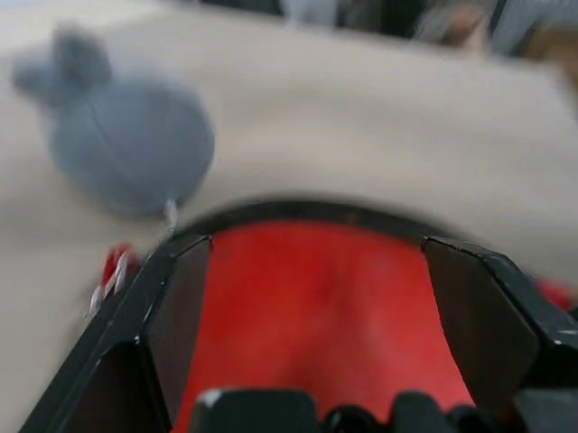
**Question:** How far into the scene is the point at (37, 411), counting from the camera? Roughly is fine.
**Answer:** 5 centimetres.

**Question:** How far into the scene is the point at (433, 267), counting from the camera? Roughly is fine.
**Answer:** 10 centimetres.

**Question:** How far into the scene is the point at (181, 183), counting from the camera? Roughly is fine.
**Answer:** 21 centimetres.

